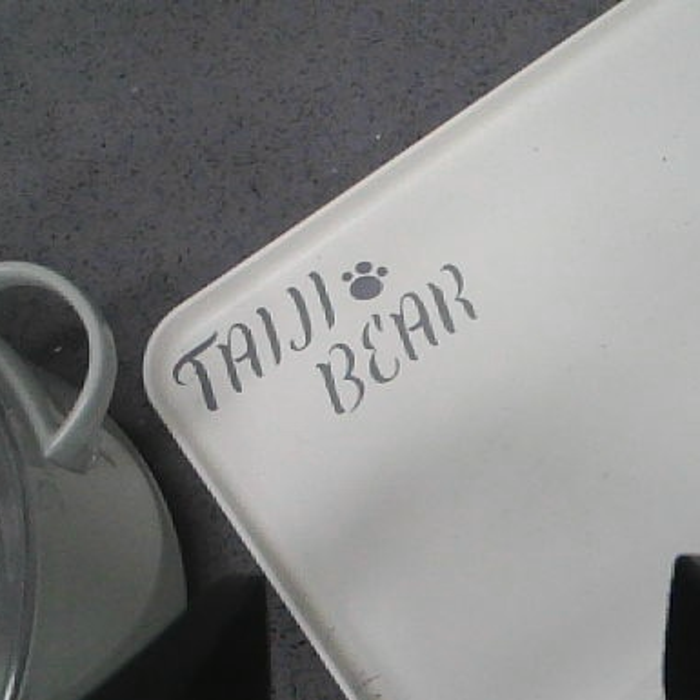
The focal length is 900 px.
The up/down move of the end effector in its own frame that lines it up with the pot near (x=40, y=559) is 2.5 inches down.
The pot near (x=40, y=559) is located 7.0 inches from the end effector's fingertips.
